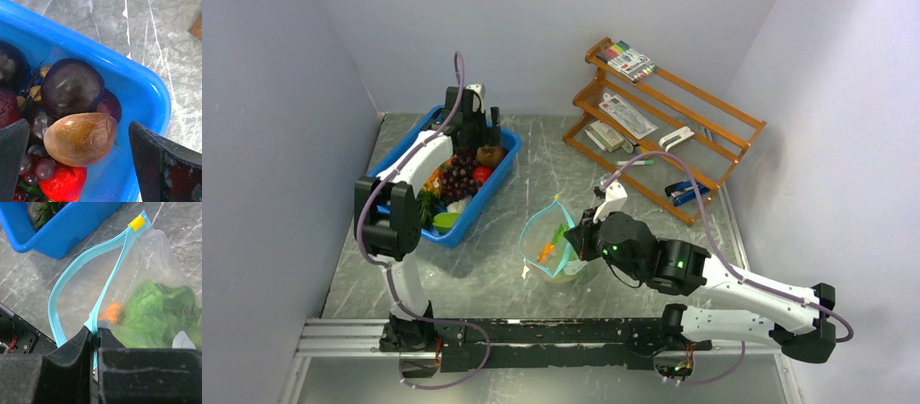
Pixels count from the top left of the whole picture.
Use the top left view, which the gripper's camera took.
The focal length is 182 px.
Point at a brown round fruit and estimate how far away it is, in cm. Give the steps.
Pixel: (81, 138)
Edge pixels: (43, 139), (114, 139)
Apparent size = 114 − 43 = 71 px
Real size ≈ 6.9 cm
Distance from the camera = focal length × real size ÷ apparent size = 182 × 6.9 ÷ 71 = 17.7 cm
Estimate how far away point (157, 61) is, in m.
0.308
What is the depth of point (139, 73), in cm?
16.9
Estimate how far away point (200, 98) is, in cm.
32.4
